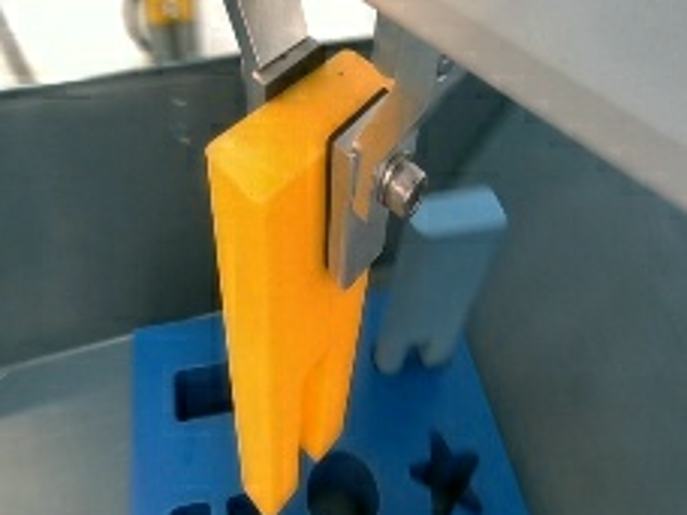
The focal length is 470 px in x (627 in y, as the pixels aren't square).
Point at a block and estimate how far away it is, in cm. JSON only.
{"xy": [293, 332], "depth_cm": 15.1}
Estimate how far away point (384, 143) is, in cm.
11.5
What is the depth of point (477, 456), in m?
0.293
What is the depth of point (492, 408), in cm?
34.5
